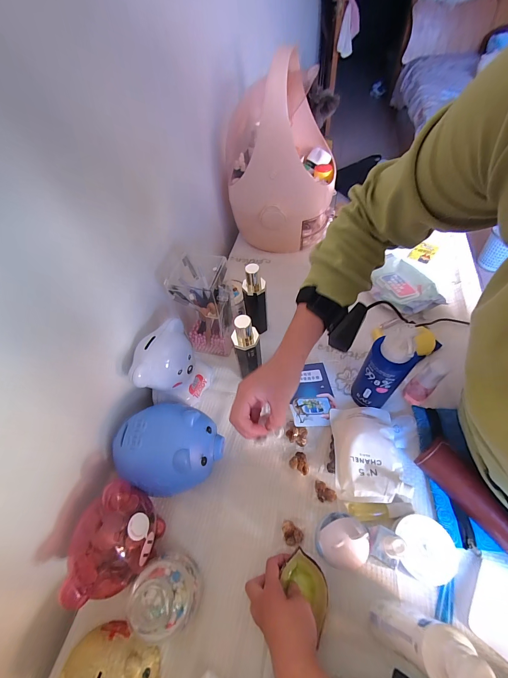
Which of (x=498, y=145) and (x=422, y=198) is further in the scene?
(x=422, y=198)

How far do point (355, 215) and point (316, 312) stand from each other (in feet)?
0.43

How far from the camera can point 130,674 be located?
32.3cm

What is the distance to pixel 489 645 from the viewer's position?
1.174ft

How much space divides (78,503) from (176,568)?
0.556 feet

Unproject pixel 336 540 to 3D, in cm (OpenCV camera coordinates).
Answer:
(10.4, 25.4, 36.5)

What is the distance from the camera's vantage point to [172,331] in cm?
50.2

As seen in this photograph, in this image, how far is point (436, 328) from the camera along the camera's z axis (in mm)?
623

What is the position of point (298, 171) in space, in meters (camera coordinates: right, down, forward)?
(0.101, -0.377, 0.653)

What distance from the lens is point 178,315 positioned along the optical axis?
635mm

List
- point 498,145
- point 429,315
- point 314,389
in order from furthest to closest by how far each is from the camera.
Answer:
point 429,315
point 314,389
point 498,145

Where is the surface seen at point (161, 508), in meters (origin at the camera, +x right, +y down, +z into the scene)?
(-0.155, 0.283, 0.485)

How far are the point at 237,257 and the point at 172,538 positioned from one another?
659 mm

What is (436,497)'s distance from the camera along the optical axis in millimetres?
450

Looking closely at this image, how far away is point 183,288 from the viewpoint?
54.6 centimetres

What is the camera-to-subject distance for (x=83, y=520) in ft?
1.28

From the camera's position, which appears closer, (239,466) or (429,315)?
(239,466)

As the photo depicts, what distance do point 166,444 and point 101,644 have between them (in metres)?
0.23

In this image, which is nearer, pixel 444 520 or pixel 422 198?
pixel 422 198

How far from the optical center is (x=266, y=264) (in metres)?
0.80

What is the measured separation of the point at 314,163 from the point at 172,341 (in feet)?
2.12

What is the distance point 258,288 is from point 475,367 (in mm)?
376

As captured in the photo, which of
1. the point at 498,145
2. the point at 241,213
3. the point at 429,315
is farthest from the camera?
the point at 241,213
